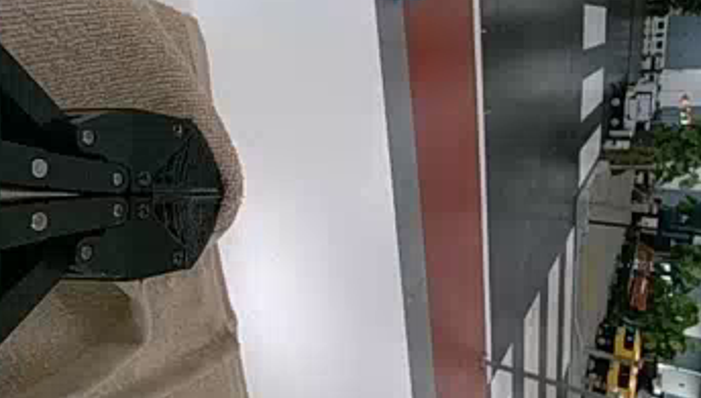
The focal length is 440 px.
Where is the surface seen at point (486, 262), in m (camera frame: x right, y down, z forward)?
(0.993, 0.461, 3.193)

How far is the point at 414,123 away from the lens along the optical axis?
86.06 inches

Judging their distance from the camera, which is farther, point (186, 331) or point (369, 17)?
point (369, 17)

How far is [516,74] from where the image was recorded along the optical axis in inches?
134.12

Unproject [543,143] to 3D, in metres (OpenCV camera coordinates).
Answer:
(1.891, -0.542, 4.240)

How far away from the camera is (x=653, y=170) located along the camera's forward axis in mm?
7289

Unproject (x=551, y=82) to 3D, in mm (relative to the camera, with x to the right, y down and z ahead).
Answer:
(2001, -1160, 4285)

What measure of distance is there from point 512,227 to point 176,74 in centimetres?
371.8

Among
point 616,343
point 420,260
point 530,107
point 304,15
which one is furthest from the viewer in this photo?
point 616,343

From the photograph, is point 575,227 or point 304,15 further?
point 575,227

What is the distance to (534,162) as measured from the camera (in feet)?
13.191

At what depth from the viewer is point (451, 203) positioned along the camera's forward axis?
2.606 m

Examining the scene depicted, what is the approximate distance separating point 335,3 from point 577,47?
5.880 meters

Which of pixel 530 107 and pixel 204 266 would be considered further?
pixel 530 107

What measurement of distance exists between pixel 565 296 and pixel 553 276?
895 mm

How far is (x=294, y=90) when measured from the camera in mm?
330

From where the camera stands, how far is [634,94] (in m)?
7.782

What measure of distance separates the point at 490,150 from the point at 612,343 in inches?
279.47

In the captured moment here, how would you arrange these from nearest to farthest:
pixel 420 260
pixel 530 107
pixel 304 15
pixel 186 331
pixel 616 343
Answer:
1. pixel 186 331
2. pixel 304 15
3. pixel 420 260
4. pixel 530 107
5. pixel 616 343

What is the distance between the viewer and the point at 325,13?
0.347 m

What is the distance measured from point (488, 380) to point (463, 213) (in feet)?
5.027

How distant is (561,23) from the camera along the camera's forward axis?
4.458 meters

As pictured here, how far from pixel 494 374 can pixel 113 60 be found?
12.612 ft
